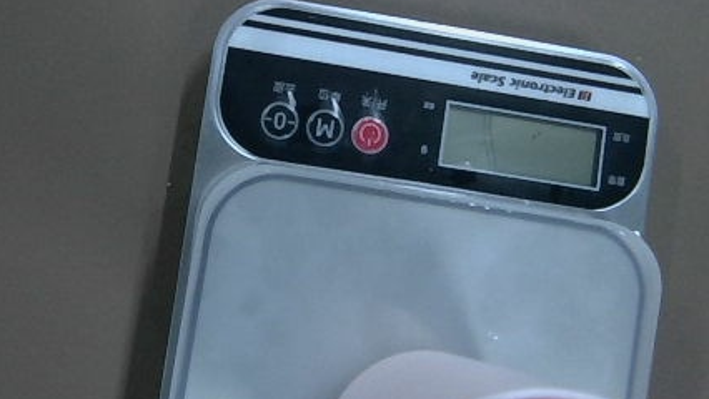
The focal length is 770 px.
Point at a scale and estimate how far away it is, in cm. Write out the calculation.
Pixel: (411, 185)
Edges: (181, 272), (653, 343)
Size in pixels = √((653 − 181)² + (343 − 272)²) = 477 px
True size ≈ 14.5 cm
Distance = focal length × true size ÷ size in pixels = 770 × 14.5 ÷ 477 = 23.4 cm
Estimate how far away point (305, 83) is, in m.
0.243
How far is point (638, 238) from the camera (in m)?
0.238
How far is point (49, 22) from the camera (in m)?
0.256
